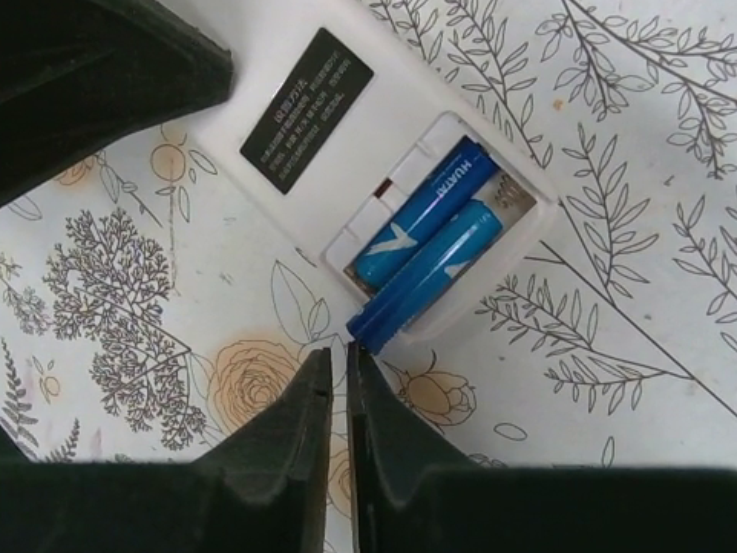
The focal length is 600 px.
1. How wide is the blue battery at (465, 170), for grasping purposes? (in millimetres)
Just about 10 millimetres.
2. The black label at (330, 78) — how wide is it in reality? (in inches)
Just about 0.6 inches.
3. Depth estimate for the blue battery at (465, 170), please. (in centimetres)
13.6 centimetres.
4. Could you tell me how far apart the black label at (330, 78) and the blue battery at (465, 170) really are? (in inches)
1.5 inches or so.
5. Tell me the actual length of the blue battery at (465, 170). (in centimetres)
Around 4.2 centimetres long.
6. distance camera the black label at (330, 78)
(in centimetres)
Estimated at 13.8 centimetres.
